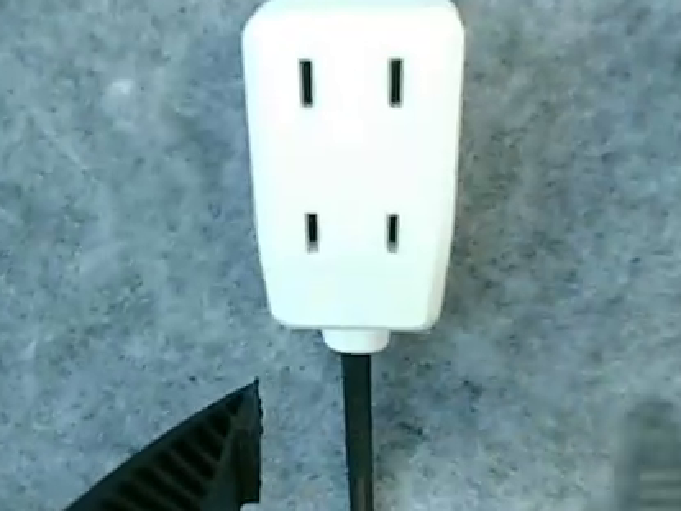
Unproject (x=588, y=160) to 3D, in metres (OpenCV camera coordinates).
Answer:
(0.053, -0.020, 0.167)

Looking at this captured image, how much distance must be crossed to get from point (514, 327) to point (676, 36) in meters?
0.069

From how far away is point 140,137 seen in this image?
6.57 inches

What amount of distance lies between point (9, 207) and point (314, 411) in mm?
90

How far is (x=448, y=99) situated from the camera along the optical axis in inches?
4.96

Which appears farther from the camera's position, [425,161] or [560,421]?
[560,421]

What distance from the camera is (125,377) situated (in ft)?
0.617

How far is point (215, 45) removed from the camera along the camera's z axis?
0.160 meters

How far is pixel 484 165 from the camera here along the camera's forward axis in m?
0.168

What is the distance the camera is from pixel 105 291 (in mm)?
180

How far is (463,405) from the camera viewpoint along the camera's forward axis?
18.7cm

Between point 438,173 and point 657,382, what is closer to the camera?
point 438,173

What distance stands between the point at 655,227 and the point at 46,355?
14.9cm

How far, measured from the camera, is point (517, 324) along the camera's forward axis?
0.179 meters

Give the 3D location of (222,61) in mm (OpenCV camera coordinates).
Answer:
(-25, -42, 162)

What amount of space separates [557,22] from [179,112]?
0.081 metres
